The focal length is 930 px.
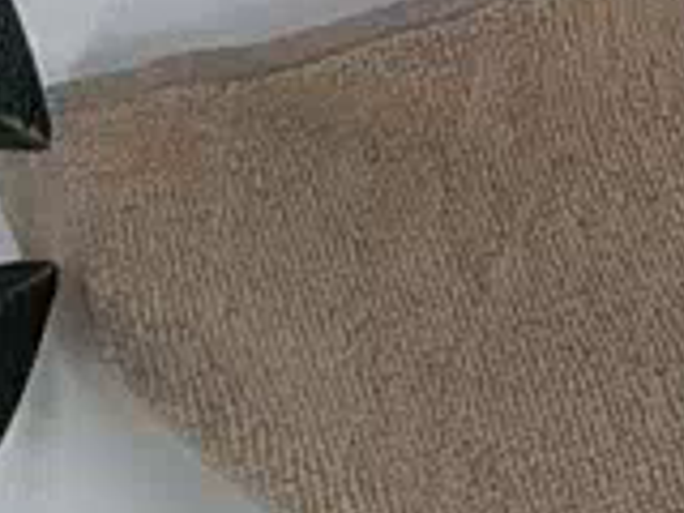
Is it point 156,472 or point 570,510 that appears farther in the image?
point 156,472

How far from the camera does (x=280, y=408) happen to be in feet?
0.644

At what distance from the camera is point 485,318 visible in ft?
0.679

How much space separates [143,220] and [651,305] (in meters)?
0.116

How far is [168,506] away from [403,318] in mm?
72

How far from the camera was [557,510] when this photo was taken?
19.4cm

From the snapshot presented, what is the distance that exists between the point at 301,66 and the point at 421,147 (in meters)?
0.033

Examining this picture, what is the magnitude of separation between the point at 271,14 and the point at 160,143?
0.139 feet

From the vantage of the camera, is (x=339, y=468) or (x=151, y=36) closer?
(x=339, y=468)

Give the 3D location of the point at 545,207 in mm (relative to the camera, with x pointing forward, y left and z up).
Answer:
(212, -47, 11)

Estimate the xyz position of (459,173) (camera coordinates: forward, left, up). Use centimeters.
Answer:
(21.3, -2.7, 1.9)

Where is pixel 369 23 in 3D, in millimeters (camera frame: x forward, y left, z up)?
(210, -7, 54)

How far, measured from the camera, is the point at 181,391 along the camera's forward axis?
19.6 cm

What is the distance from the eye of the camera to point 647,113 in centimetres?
21.1

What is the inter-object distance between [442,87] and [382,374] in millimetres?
66

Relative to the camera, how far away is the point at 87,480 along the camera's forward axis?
22.1 cm

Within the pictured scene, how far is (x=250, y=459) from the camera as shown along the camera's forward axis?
19.1 centimetres

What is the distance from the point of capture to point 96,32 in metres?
0.222

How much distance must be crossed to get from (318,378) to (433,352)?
26 millimetres

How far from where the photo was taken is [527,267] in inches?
8.26
